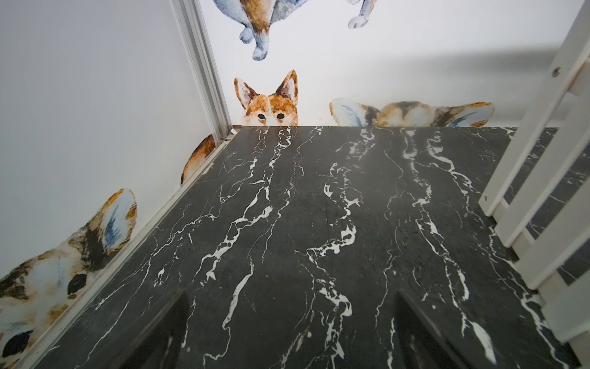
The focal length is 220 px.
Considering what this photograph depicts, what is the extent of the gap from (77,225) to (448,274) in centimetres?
40.9

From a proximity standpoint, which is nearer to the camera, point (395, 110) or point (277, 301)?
point (277, 301)

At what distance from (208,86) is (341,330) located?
0.475 meters

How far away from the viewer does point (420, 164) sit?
326 mm

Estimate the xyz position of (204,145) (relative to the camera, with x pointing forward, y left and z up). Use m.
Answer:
(0.490, 0.207, 0.084)

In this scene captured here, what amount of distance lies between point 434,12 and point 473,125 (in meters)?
0.206

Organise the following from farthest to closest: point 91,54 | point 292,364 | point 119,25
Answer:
point 119,25 > point 91,54 > point 292,364

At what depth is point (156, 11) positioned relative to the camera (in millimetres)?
336

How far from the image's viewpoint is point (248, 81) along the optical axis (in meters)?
0.465

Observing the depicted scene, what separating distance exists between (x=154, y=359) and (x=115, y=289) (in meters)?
0.196

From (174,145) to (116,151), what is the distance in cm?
11.0

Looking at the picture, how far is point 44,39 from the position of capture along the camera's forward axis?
0.213 meters

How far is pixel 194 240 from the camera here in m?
0.261

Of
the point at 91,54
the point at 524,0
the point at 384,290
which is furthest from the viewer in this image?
the point at 524,0

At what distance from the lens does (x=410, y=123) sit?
441 mm

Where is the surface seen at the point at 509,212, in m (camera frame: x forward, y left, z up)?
(0.209, -0.203, -0.024)

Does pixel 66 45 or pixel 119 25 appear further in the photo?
pixel 119 25

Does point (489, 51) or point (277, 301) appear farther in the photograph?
point (489, 51)

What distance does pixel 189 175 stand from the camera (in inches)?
17.63

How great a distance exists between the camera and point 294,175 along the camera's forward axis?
33.7cm

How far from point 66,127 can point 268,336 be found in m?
0.302

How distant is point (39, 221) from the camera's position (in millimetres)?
225

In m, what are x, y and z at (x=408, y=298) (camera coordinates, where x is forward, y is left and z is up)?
(0.088, -0.045, -0.042)
